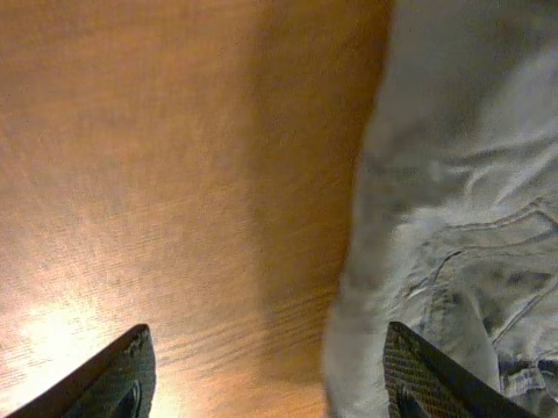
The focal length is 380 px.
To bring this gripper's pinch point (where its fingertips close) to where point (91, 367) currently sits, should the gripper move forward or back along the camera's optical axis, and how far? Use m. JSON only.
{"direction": "back", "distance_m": 0.026}

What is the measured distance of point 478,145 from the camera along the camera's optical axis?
0.627ft

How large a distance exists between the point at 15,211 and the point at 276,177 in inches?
4.76

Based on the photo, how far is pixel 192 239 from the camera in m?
0.19

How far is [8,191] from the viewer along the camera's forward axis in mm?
164

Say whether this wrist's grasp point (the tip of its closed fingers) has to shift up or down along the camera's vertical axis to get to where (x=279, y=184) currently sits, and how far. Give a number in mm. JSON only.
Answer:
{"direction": "up", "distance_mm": 46}

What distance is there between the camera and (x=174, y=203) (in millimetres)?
181

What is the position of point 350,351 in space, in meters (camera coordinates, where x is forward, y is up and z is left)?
(0.240, -0.090, -0.045)

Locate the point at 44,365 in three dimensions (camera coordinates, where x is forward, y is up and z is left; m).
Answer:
(0.210, -0.089, 0.134)

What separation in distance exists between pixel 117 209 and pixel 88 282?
0.151 feet

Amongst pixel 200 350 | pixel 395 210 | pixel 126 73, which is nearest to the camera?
pixel 126 73

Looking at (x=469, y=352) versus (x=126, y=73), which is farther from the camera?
(x=469, y=352)

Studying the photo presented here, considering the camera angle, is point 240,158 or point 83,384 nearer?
point 83,384

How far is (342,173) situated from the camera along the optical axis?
0.19m

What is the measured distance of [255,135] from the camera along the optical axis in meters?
0.17

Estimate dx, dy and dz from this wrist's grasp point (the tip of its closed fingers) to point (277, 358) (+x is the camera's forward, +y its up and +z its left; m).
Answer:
(0.144, -0.061, -0.002)

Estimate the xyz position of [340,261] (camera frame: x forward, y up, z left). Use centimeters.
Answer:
(21.3, -3.0, -3.4)

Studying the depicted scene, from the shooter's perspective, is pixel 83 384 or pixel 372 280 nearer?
pixel 83 384

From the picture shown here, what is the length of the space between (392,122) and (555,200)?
116mm

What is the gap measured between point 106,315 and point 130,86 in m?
0.12

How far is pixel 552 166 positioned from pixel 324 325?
0.16 meters

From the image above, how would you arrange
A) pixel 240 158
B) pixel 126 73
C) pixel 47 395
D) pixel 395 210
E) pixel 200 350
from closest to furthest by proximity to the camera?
pixel 47 395 < pixel 126 73 < pixel 240 158 < pixel 395 210 < pixel 200 350

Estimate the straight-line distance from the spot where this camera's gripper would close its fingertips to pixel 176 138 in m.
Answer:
0.11

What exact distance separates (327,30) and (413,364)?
5.27 inches

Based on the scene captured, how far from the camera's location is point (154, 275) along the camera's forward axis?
0.645 feet

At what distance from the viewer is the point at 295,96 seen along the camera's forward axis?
168 mm

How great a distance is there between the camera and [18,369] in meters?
0.21
